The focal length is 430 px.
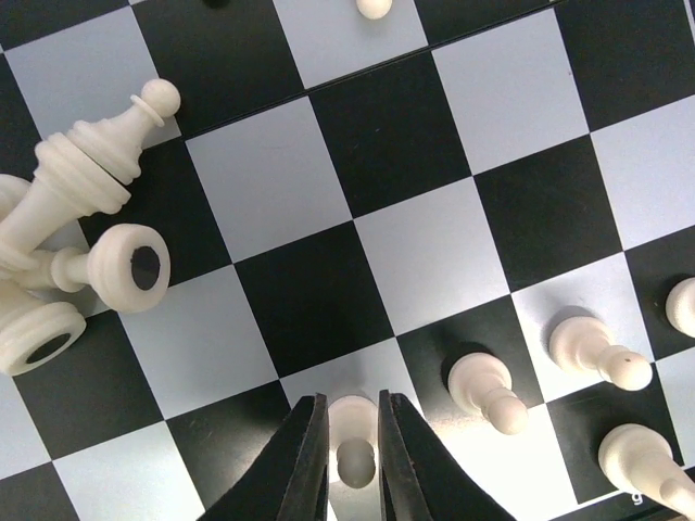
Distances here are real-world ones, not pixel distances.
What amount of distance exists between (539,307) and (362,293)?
0.046m

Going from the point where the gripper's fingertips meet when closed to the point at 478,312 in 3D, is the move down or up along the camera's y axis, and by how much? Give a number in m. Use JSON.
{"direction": "up", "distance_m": 0.022}

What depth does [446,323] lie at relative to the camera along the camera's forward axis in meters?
0.109

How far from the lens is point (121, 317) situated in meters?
0.106

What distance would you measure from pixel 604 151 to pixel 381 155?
5.7cm

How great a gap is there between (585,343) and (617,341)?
1.6cm

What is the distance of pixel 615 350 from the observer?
9.4 centimetres

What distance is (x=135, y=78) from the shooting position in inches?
3.95

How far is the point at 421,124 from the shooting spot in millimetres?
104

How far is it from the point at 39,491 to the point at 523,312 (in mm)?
135

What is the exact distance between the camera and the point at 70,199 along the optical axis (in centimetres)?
8.8

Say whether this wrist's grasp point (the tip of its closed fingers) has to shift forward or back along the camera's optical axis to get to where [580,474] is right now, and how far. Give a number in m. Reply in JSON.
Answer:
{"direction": "forward", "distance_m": 0.020}

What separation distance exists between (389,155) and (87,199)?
0.068 meters

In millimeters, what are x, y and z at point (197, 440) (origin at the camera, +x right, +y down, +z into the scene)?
(-40, 46, 110)

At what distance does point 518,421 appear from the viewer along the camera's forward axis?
0.088m

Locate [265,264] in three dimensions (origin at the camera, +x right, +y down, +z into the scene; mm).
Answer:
(-21, 0, 106)

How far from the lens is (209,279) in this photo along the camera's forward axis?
10.6 cm

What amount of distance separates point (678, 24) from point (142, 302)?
14.4 cm

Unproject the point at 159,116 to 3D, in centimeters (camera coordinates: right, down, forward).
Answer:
(-4.4, -3.3, 9.5)

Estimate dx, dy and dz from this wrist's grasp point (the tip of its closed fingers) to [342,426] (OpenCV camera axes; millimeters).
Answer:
(-3, 5, 8)

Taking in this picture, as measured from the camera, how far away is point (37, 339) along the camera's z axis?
0.090 m

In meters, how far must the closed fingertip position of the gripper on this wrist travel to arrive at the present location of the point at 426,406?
0.025
